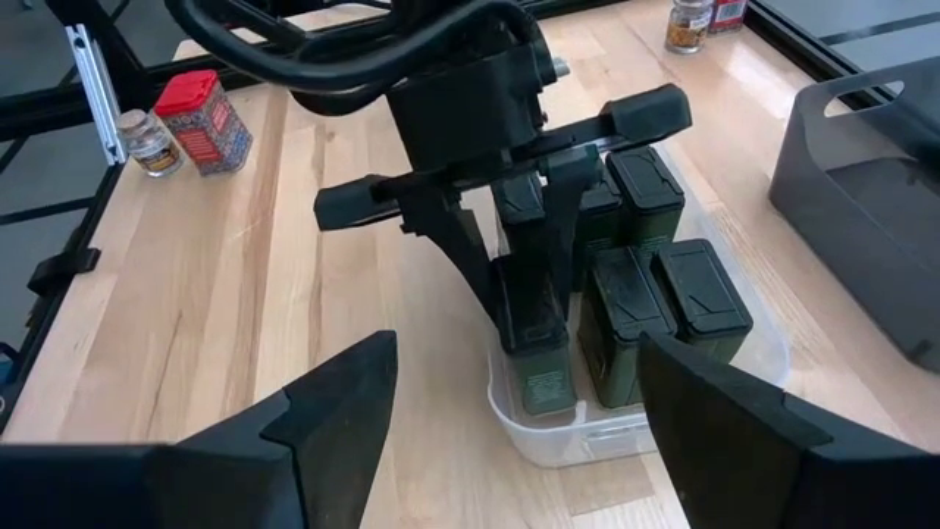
From the point of view of a person staring straight into this camera, is the dark grey tray at (857, 175) toward their right or left? Left
If this photo were printed and then turned round through a half circle, which side would the dark grey tray at (857, 175) be on, left or right? Left
